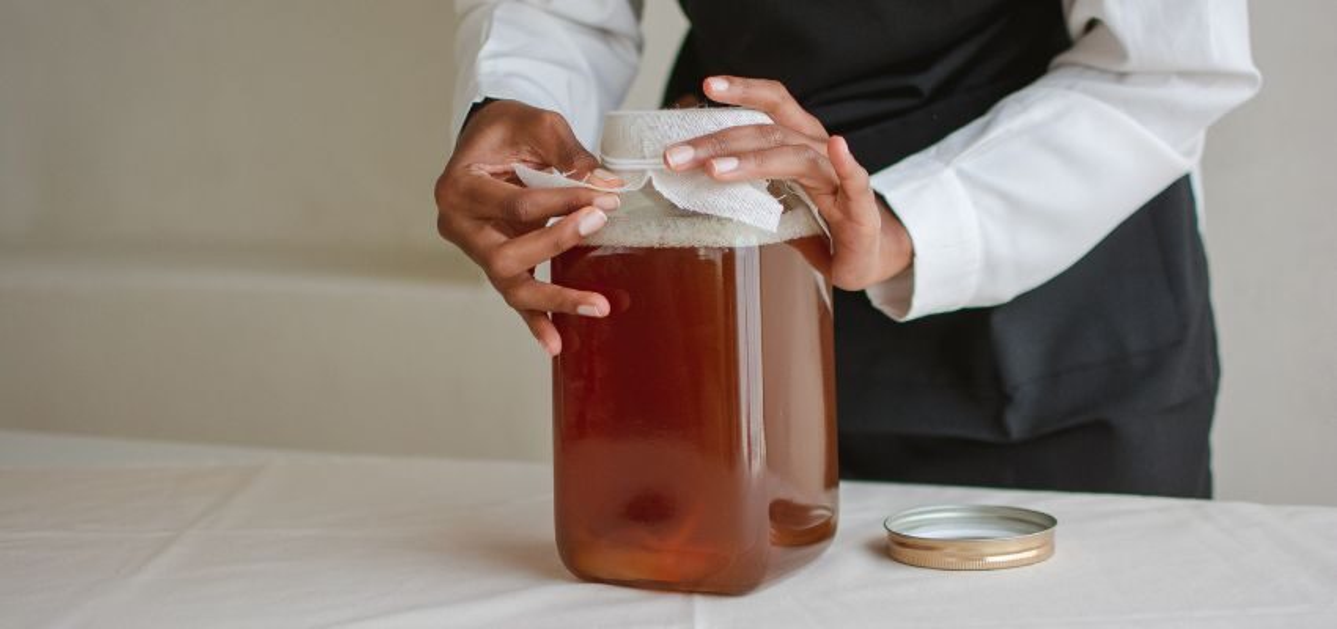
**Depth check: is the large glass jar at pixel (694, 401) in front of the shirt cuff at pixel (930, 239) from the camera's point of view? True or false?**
true

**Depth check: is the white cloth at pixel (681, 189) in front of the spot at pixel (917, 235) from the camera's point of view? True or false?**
true

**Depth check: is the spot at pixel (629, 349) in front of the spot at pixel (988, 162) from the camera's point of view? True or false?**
true

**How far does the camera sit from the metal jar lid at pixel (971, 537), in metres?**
about 1.39m

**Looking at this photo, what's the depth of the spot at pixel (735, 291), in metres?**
about 1.25m

